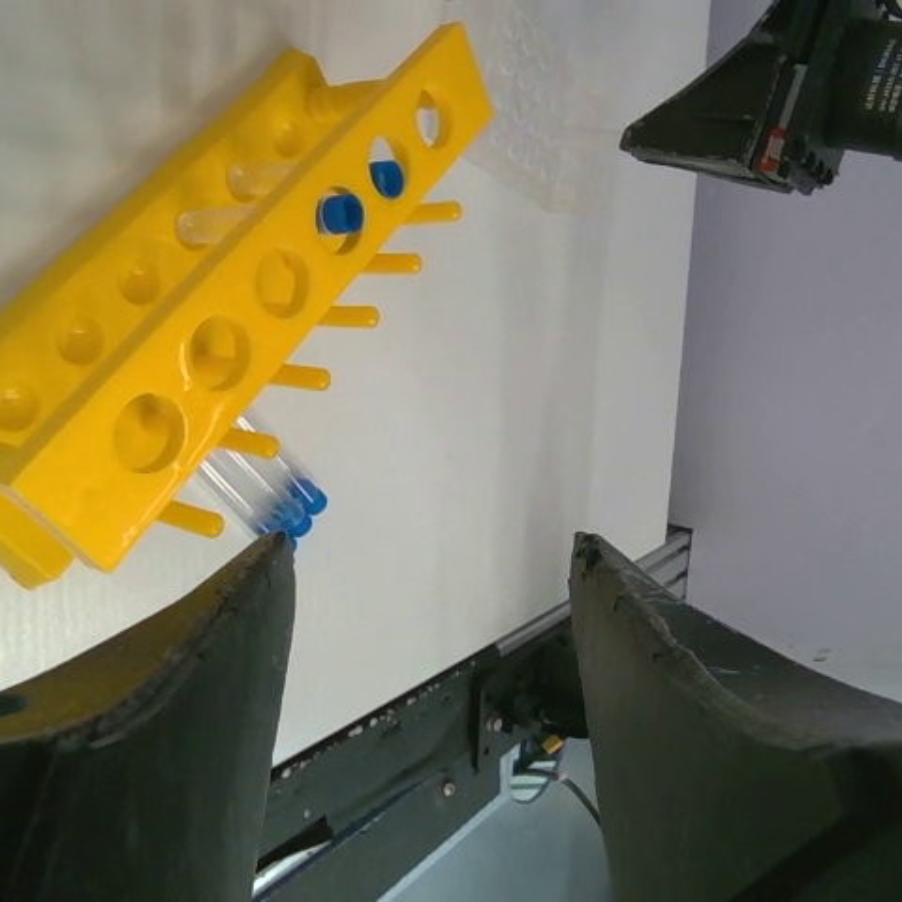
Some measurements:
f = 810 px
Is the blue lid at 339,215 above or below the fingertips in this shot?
Above.
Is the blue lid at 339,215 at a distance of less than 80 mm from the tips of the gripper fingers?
Nope.
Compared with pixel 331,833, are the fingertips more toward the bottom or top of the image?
Top.
